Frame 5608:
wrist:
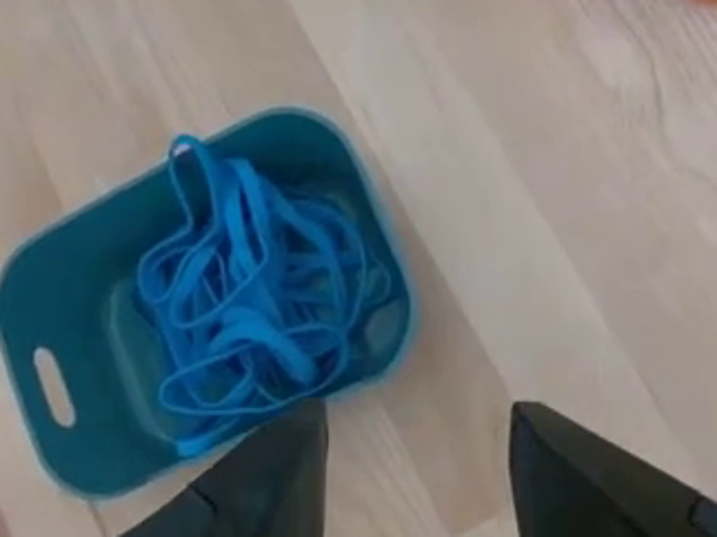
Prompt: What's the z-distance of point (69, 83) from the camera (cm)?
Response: 35.0 centimetres.

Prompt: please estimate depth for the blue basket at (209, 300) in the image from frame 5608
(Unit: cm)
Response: 29.1 centimetres.

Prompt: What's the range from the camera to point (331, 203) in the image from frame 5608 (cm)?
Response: 29.3 centimetres.

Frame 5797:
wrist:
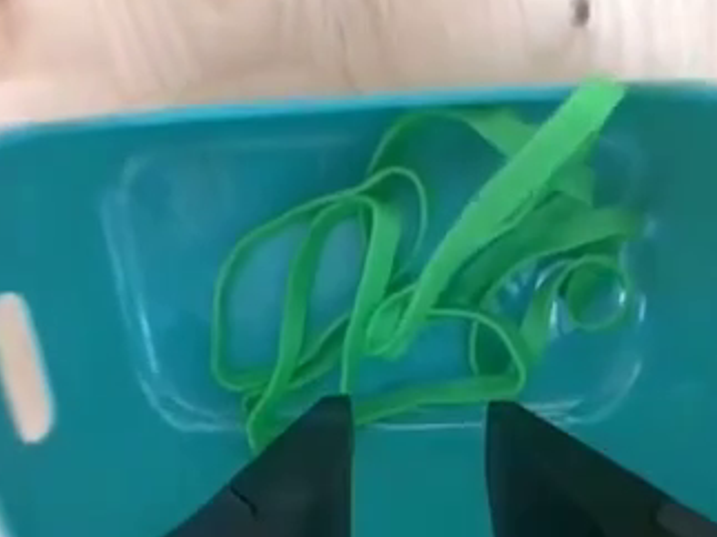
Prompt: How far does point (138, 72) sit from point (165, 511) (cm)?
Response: 10.4 centimetres.

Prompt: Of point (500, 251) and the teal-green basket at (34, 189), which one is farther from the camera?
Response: Point (500, 251).

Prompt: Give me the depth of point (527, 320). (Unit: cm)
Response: 17.2 centimetres.

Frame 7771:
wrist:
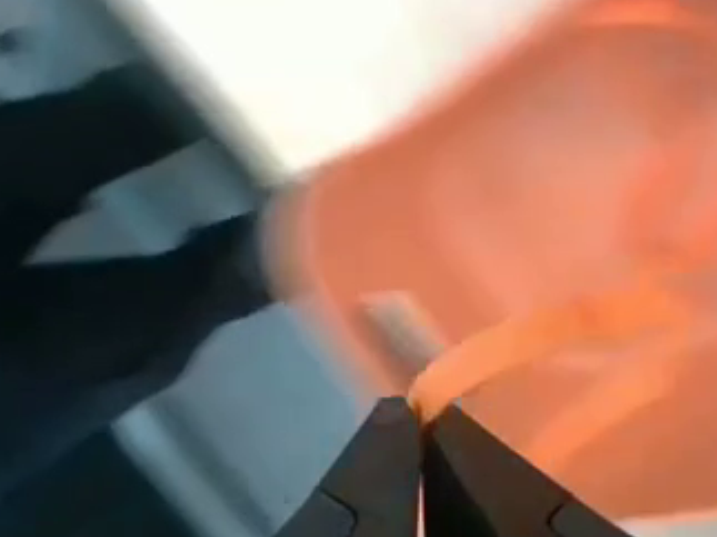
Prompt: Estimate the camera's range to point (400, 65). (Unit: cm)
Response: 20.2 centimetres.

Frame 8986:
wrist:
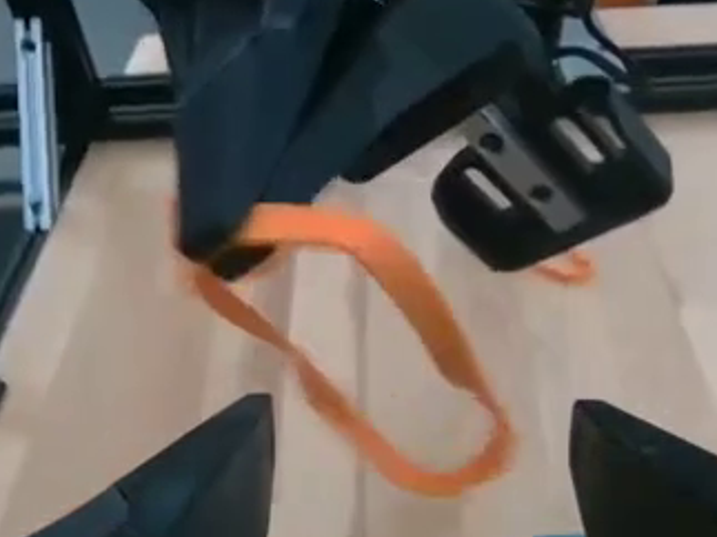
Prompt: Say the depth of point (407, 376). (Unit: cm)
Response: 41.0 centimetres.

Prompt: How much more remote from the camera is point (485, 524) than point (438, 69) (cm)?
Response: 20.3 centimetres.

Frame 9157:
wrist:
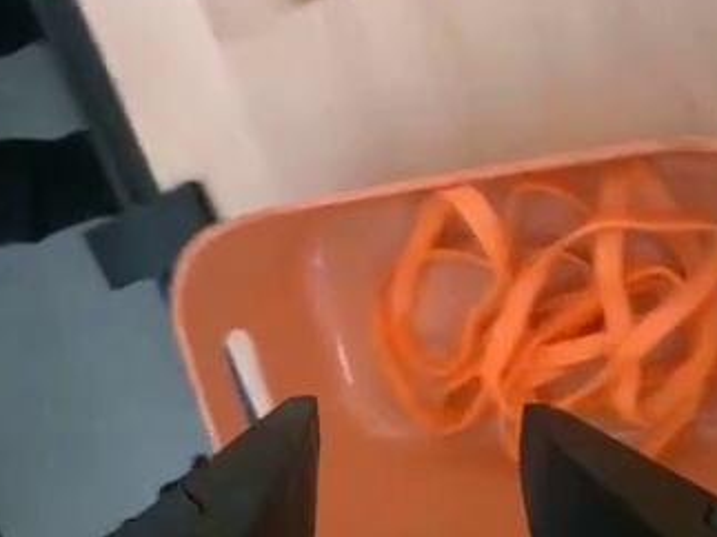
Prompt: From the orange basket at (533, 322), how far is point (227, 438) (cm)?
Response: 9.2 centimetres.

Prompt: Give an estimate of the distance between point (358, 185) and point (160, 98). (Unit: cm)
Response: 7.5 centimetres.

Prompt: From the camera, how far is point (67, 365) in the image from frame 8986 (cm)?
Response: 43.3 centimetres.

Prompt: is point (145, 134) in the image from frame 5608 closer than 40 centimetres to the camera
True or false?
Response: True.

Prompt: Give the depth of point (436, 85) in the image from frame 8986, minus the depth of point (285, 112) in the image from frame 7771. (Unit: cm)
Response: -9.3 centimetres.

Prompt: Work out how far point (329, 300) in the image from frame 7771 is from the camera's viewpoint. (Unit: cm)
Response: 17.7 centimetres.

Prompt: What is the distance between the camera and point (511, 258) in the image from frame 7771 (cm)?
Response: 20.6 centimetres.

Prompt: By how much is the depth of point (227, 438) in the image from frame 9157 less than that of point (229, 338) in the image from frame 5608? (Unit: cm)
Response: 6.5 centimetres.

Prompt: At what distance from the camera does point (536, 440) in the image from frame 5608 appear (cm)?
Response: 9.2 centimetres.

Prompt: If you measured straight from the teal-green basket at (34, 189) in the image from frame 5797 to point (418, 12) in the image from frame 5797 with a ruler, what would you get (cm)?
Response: 8.9 centimetres.

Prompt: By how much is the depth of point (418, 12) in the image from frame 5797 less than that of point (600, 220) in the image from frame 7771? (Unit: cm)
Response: 2.8 centimetres.

